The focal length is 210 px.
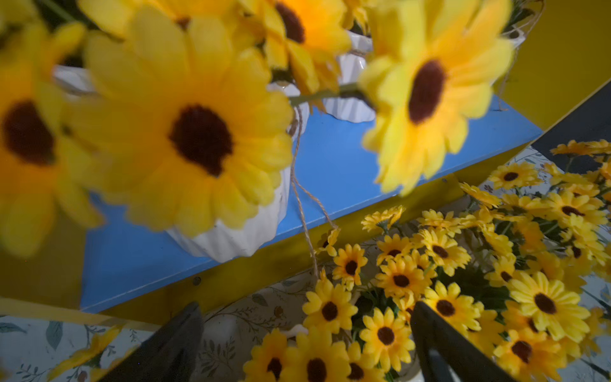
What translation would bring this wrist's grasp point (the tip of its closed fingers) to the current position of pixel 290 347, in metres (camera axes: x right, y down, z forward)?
(-0.008, 0.030, 0.021)

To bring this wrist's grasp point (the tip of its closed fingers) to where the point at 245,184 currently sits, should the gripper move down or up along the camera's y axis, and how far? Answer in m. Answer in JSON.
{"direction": "up", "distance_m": 0.052}

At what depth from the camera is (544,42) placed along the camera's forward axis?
0.255 m

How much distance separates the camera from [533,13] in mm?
220

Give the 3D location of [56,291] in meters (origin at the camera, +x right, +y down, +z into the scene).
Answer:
(-0.134, 0.051, 0.115)

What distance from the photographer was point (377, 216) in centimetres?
19.6

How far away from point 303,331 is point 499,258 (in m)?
0.182

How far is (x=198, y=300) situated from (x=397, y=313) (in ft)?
0.724

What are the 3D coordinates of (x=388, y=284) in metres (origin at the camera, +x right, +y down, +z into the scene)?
(0.068, 0.073, 0.176)

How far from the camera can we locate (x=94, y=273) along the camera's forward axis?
0.445 ft

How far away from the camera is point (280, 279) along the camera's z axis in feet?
0.913

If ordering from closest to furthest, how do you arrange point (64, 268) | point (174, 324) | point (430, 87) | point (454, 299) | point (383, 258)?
point (430, 87) → point (174, 324) → point (64, 268) → point (454, 299) → point (383, 258)

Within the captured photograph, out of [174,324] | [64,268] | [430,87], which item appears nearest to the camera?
[430,87]

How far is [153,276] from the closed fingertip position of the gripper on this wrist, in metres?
0.108

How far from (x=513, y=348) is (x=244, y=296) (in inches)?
9.87

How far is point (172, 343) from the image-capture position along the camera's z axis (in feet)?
0.246

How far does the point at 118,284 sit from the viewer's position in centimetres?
13.4

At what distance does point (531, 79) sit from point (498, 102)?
3.7cm

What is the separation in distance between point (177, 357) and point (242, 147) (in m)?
0.081

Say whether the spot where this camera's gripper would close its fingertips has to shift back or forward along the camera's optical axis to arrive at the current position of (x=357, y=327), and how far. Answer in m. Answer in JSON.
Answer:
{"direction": "forward", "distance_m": 0.065}

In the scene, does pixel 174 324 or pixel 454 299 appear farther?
pixel 454 299

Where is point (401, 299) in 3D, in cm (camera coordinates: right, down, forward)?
(7.1, 7.5, 15.8)

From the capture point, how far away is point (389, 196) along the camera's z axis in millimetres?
202

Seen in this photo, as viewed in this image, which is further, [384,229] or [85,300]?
[384,229]

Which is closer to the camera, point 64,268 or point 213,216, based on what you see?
point 213,216

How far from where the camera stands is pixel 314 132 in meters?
0.223
